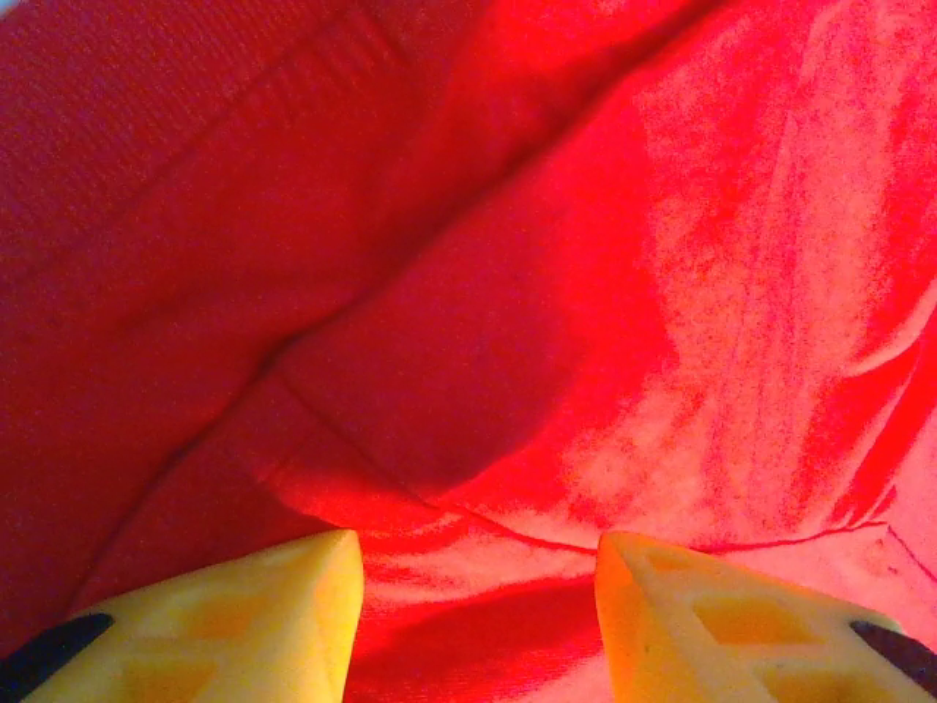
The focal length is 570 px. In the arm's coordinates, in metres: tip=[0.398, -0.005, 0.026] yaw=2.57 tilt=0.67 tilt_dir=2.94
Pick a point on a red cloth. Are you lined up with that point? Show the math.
Red cloth: pixel (483, 286)
Spot straight below the gripper: (432, 523)
Error right in the picture: about 0.012 m
Error up in the picture: about 0.042 m
Picture right, in the arm's axes = (cos(yaw), sin(yaw)) = (cos(2.57), sin(2.57)) = (-0.841, 0.541)
Picture up, in the arm's axes = (-sin(yaw), cos(yaw)) = (-0.541, -0.841)
Move = error right * picture right + error up * picture up = 0.012 * (-0.841, 0.541) + 0.042 * (-0.541, -0.841) = (-0.033, -0.029) m
Goal = tip + move = (0.398, -0.005) + (-0.033, -0.029) = (0.365, -0.034) m
Length of the move = sqrt((-0.033)^2 + (-0.029)^2) = 0.044 m
Lined up (within 0.02 m)? 0.044 >= 0.02, so no
